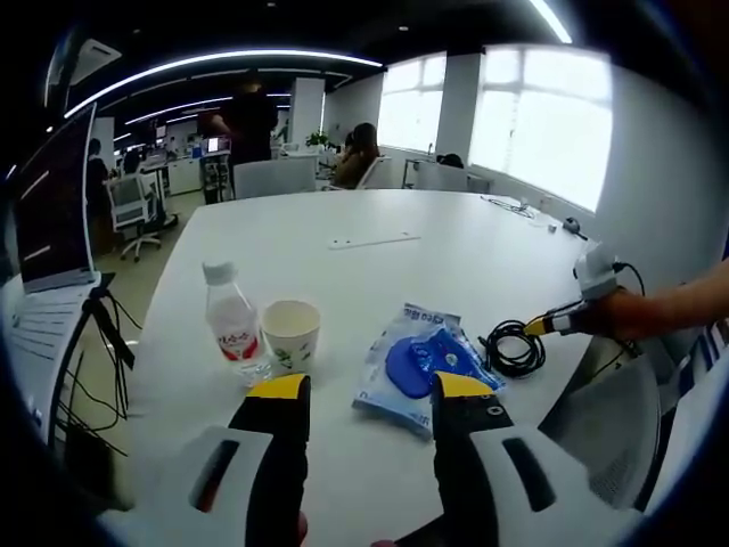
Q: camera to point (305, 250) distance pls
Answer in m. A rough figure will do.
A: about 0.59 metres
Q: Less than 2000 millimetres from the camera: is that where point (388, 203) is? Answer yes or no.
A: yes
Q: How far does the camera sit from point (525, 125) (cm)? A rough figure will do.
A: about 189 centimetres
